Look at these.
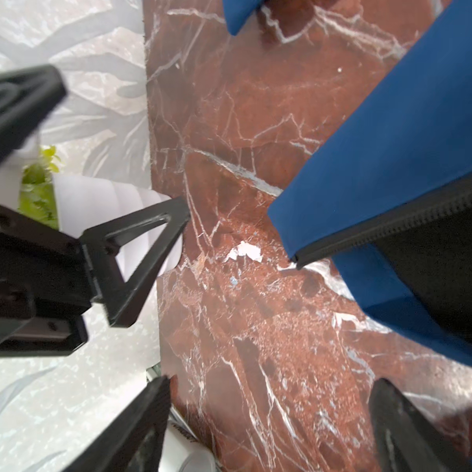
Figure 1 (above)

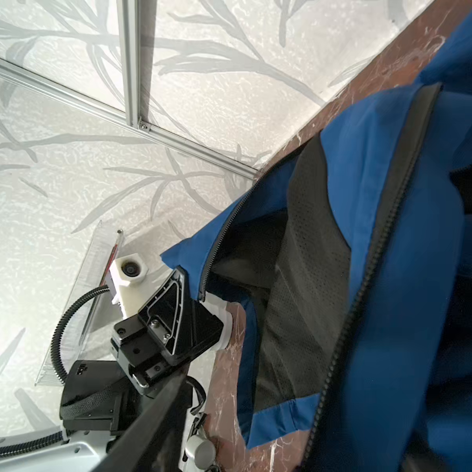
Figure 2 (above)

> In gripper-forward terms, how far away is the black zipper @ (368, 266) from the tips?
Roughly 0.015m.
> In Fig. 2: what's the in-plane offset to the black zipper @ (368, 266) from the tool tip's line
Right 0.036m / up 0.039m.
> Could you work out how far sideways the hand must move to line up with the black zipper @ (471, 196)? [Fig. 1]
Right 0.055m.
